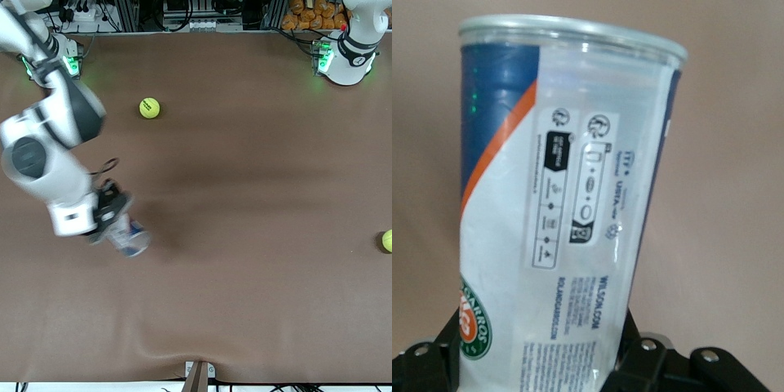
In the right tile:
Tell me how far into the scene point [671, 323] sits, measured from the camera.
Around 0.369 m.
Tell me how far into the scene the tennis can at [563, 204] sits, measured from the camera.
Around 0.096 m.
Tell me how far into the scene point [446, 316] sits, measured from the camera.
Around 0.356 m.
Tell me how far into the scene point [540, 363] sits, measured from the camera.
Around 0.109 m.
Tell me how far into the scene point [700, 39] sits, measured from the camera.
Around 0.350 m.
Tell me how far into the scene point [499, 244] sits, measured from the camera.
Around 0.098 m.
